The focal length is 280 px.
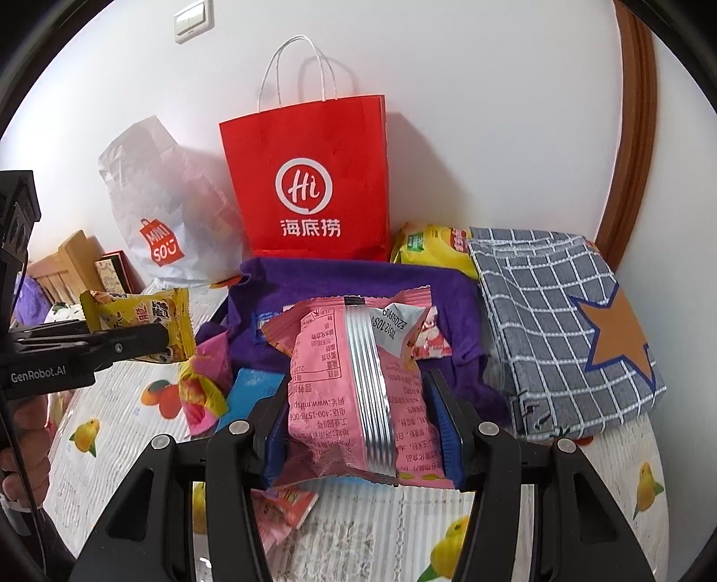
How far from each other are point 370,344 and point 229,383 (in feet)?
0.721

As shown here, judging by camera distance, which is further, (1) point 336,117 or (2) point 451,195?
(2) point 451,195

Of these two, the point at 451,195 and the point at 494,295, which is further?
the point at 451,195

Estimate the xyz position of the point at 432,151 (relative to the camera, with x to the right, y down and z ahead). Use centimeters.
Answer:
(11.0, -24.7, 38.6)

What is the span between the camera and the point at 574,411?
0.205 meters

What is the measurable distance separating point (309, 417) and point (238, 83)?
508 mm

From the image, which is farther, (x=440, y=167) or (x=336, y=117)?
(x=440, y=167)

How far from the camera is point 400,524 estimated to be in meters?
0.178

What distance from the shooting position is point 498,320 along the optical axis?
0.928ft

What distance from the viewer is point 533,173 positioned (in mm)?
376

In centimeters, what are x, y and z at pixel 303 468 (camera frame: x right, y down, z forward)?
(-2.0, 5.4, 7.8)

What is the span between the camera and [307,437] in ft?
0.257

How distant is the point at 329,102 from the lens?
258 mm

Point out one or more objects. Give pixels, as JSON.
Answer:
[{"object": "orange star", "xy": [618, 333]}]

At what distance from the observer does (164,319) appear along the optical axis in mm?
149

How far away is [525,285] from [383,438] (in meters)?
0.365

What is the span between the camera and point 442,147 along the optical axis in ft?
1.243

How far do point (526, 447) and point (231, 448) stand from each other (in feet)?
0.286
